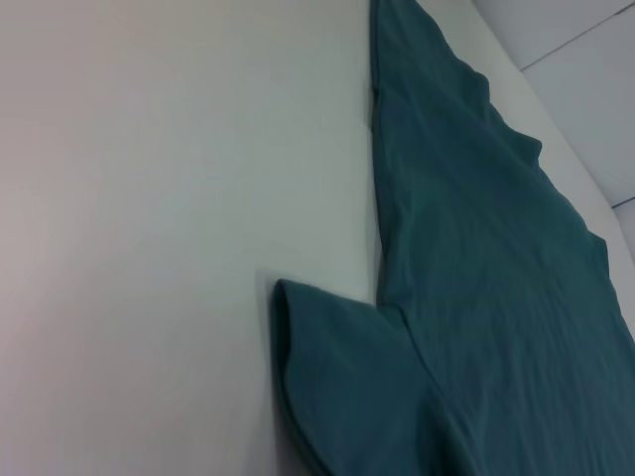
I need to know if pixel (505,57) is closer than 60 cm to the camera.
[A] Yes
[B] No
[B]
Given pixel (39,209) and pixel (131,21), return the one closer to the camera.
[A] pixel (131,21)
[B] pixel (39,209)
[B]
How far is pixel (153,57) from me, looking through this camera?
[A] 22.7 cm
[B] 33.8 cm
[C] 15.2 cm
[A]
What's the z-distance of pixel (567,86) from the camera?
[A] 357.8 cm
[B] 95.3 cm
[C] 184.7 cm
[B]
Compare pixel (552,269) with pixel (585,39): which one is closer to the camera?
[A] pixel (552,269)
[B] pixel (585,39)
[A]
